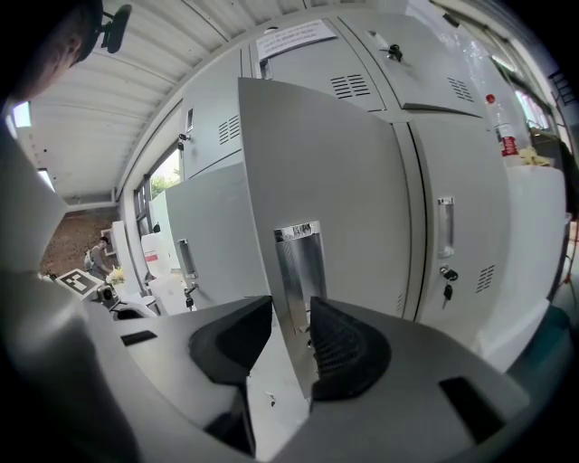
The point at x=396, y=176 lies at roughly 159 mm from the camera.
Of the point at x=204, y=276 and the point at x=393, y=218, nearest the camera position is the point at x=393, y=218.
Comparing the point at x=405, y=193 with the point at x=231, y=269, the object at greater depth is the point at x=231, y=269.
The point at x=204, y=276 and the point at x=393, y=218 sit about 423 mm from each other.
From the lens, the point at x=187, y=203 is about 292 mm away.
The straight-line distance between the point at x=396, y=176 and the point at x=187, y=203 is 430 mm.
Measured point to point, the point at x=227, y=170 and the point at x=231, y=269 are 236 mm apart.
